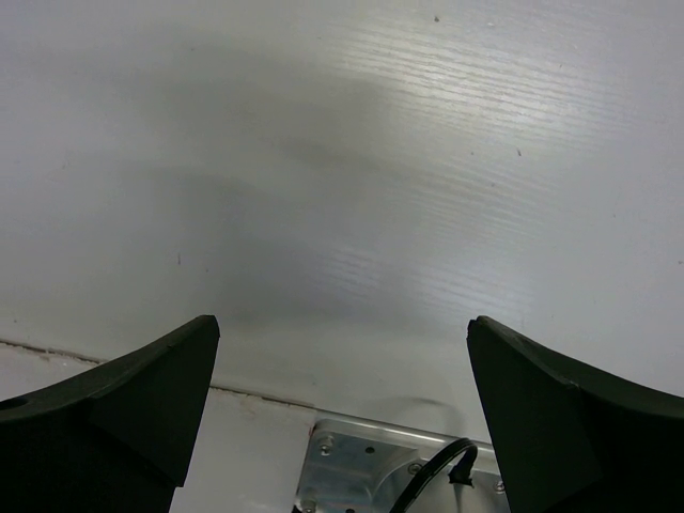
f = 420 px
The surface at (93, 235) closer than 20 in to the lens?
yes
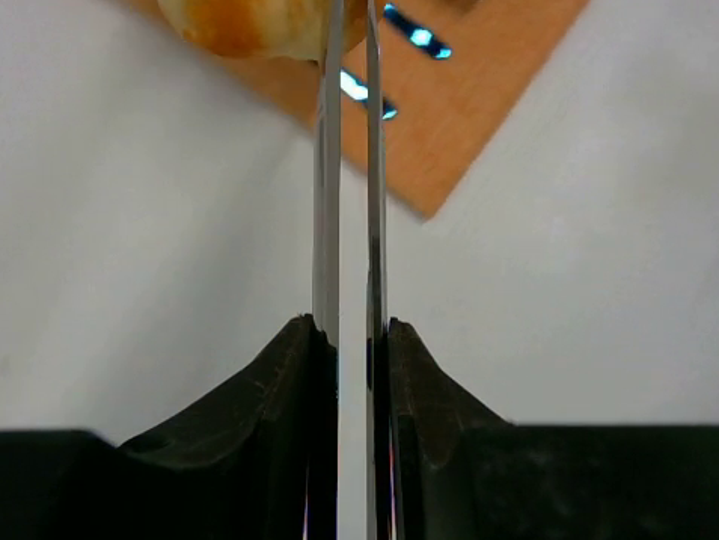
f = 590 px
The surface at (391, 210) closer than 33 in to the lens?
yes
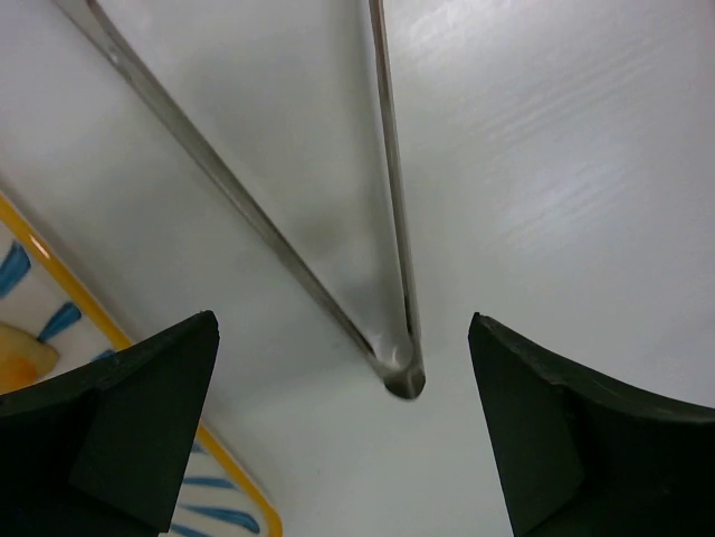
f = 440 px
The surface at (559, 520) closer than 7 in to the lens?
yes
